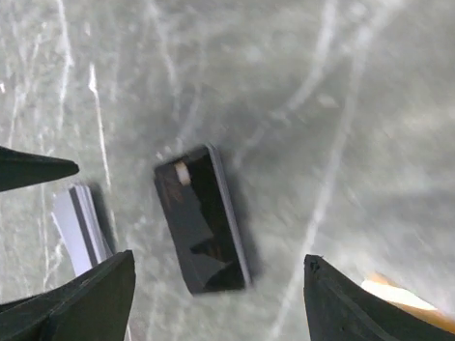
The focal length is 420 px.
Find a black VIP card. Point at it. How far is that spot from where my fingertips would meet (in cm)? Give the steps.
Where the fingertips would meet: pixel (216, 262), depth: about 14.9 cm
Black VIP card: pixel (189, 178), depth: about 25.7 cm
Ahead = object depth - fingertip depth = 25.7 - 14.9 = 10.8 cm
Right of the fingertips: about -2.0 cm
Down from the fingertips: about -3.8 cm
Distance = sqrt(ahead^2 + right^2 + down^2) = sqrt(10.8^2 + (-2.0)^2 + (-3.8)^2) = 11.6 cm
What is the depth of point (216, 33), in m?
0.233
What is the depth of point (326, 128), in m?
0.201
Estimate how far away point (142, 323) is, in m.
0.350
